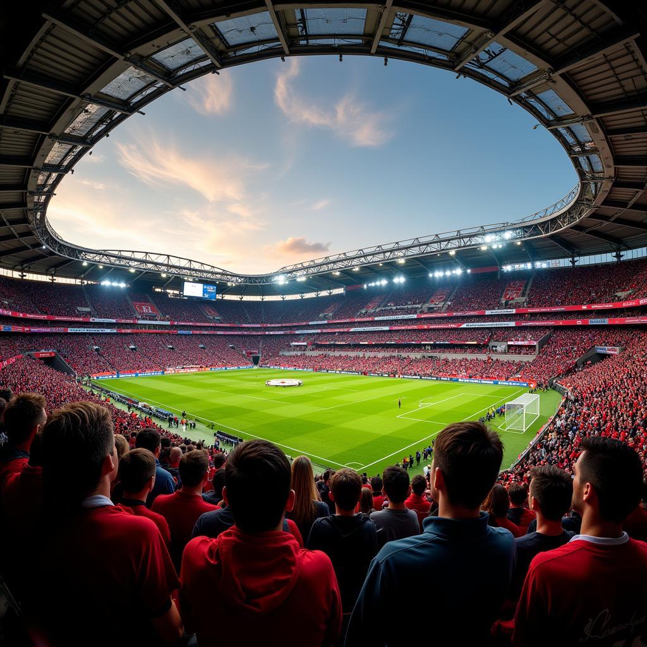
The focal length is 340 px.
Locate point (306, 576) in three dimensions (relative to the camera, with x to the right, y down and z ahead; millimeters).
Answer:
(-87, 1312, 1780)

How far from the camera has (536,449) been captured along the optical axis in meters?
18.4

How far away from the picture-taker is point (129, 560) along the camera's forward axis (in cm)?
192

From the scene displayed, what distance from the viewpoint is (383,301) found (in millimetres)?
74312

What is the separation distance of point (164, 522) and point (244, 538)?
1.95 m

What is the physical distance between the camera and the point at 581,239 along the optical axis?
1695 inches

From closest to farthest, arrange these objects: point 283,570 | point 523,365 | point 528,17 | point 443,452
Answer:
1. point 283,570
2. point 443,452
3. point 528,17
4. point 523,365

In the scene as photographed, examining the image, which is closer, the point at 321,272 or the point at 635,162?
the point at 635,162

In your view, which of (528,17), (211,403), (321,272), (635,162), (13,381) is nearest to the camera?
(528,17)

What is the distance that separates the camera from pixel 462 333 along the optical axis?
5838cm

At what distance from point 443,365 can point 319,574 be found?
180 feet

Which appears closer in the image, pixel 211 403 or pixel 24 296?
pixel 211 403

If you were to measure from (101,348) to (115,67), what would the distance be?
55313 mm

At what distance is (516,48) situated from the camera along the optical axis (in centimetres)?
1287

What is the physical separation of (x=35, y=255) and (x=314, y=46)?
155 feet

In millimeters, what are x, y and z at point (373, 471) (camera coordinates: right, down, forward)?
(2613, 7773, 18094)

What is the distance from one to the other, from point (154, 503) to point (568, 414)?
25.0 metres

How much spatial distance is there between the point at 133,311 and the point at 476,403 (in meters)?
64.6

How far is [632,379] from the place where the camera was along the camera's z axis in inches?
912

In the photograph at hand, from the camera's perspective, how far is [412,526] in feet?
14.1

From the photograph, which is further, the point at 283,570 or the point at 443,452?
the point at 443,452

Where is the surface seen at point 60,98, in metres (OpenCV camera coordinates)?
(-11.27, -9.67, 14.75)

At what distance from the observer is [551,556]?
7.11ft
